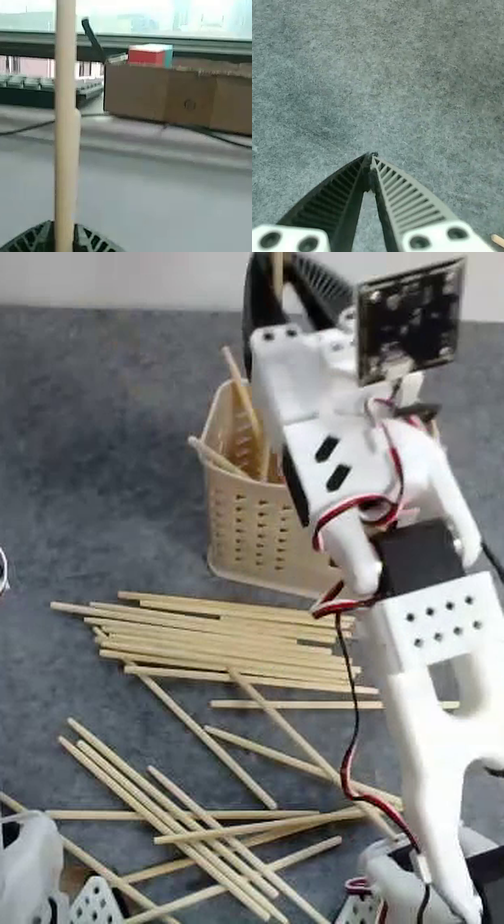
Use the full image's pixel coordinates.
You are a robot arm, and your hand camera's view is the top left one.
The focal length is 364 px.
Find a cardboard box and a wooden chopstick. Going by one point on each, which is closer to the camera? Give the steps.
Cardboard box: pixel (207, 100), depth ~ 31.3 cm
Wooden chopstick: pixel (63, 88), depth ~ 10.8 cm
Comparison: 10.8 < 31.3
Answer: wooden chopstick
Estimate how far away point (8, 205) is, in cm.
46.6
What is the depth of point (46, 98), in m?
0.38
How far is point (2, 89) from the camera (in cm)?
39.6
